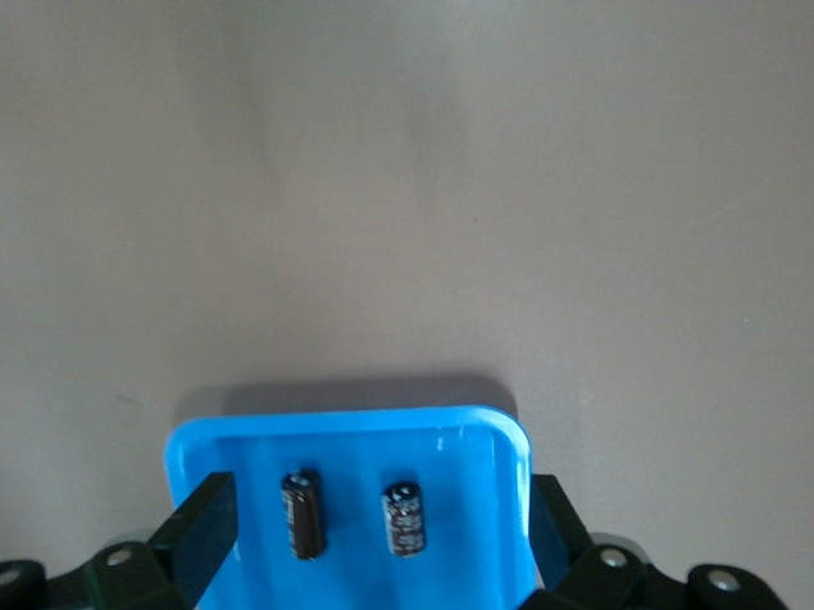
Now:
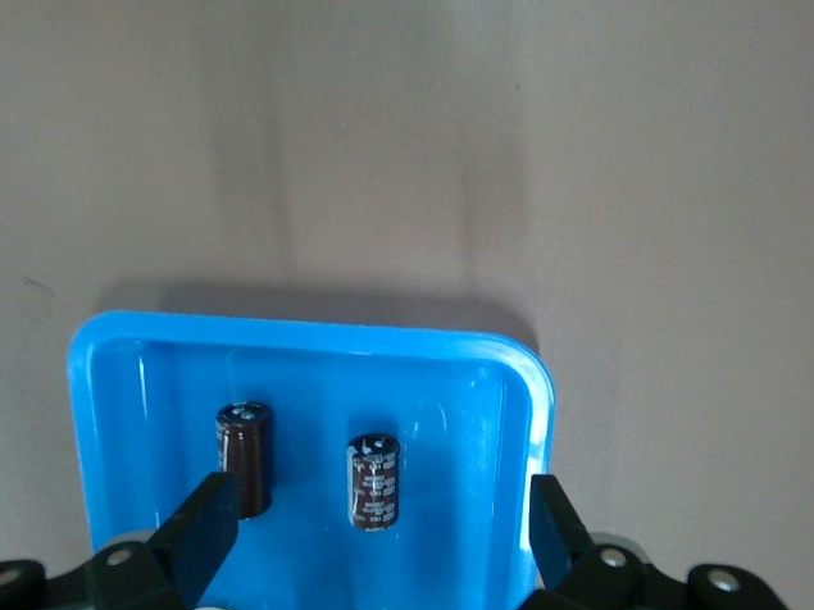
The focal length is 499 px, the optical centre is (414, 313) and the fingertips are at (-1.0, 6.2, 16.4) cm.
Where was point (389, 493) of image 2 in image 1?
[417, 527]
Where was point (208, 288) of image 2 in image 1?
[261, 391]
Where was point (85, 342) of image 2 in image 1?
[177, 445]
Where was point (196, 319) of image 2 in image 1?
[260, 422]
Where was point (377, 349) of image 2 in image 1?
[395, 425]
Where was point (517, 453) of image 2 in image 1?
[509, 488]
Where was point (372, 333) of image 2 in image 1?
[390, 415]
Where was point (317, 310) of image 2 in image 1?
[344, 397]
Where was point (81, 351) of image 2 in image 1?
[174, 451]
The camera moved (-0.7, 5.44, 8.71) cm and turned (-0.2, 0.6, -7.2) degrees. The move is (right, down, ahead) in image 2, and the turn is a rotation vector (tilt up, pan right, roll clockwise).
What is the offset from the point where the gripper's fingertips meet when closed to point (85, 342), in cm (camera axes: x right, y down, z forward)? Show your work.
In image 1: (177, 445)
Lens distortion: small
With the camera's turn undone = (177, 445) rotated by (0.2, -0.6, 7.2) degrees = (156, 413)
Shift in x = 156 - 85 = 71 px
Pixels from centre = 156 - 414 = -258 px
Depth = (focal length × move right - pixels from centre × move ahead) / shift = (499 × (-0.7) - (-258) × 8.71) / 71 = (-349.3 - (-2247.18)) / 71 = 1897.88 / 71 = 26.7 cm
Right of the camera ≈ -17.8 cm
Down from the camera ≈ 1.6 cm
From the fingertips = (right, down, depth) - fingertips = (-17.8, 1.6, 26.7) - (-1.0, 6.2, 16.4) = (-16.8, -4.6, 10.3) cm
Between the fingers? no
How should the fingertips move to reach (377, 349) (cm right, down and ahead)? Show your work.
In image 1: (395, 425)
Lens distortion: small
With the camera's turn undone = (395, 425) rotated by (0.2, -0.6, 7.2) degrees = (376, 420)
Shift in y = 420 - 349 = 71 px
Pixels from centre = 420 - 313 = 107 px
Depth = (focal length × move down - pixels from centre × move ahead) / shift = (499 × 5.44 - 107 × 8.71) / 71 = (2714.56 - 931.97) / 71 = 1782.59 / 71 = 25.1 cm
Right of the camera = (x - centre x) × depth / focal length = (377 - 414) × 25.1 / 499 = -1.9 cm
Down from the camera = (y - centre y) × depth / focal length = (349 - 313) × 25.1 / 499 = 1.8 cm
From the fingertips = (right, down, depth) - fingertips = (-1.9, 1.8, 25.1) - (-1.0, 6.2, 16.4) = (-0.9, -4.4, 8.7) cm
Between the fingers? no
